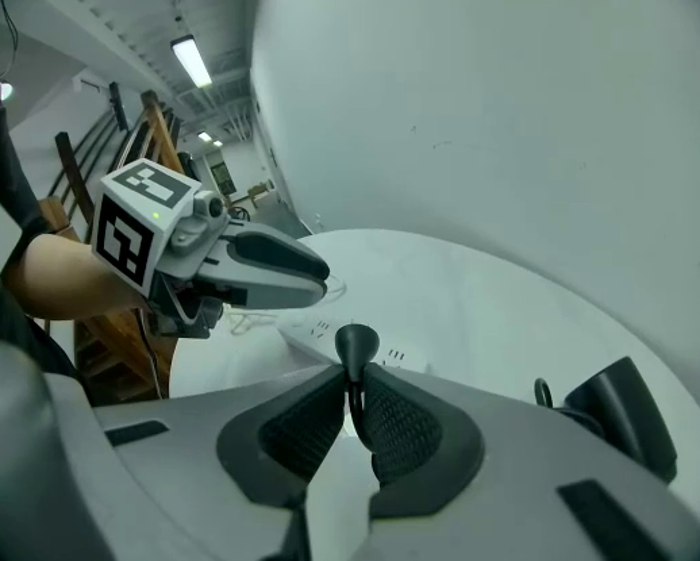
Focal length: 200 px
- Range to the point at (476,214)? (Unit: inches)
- 12.9 inches from the camera.
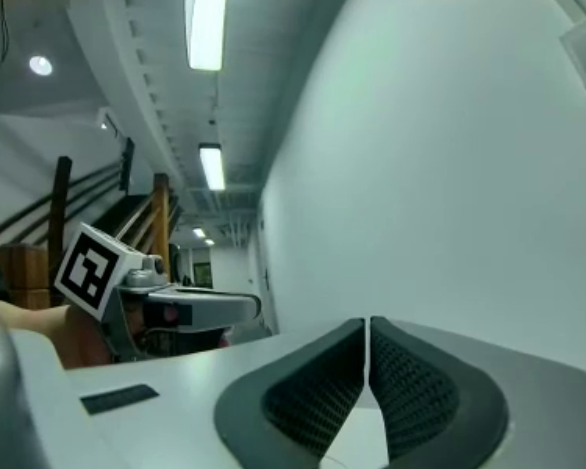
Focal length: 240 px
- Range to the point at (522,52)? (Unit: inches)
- 6.8 inches from the camera.
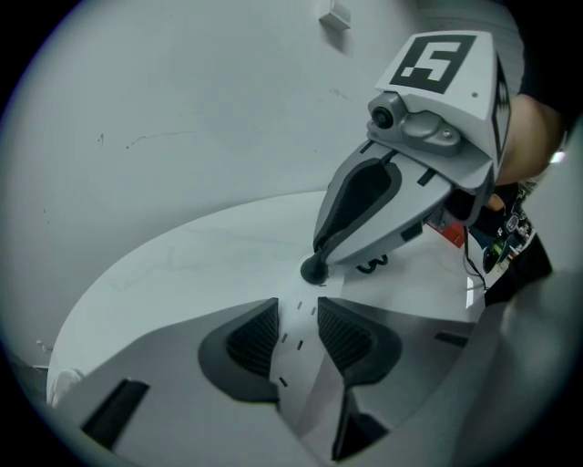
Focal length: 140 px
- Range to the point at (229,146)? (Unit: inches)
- 9.8 inches from the camera.
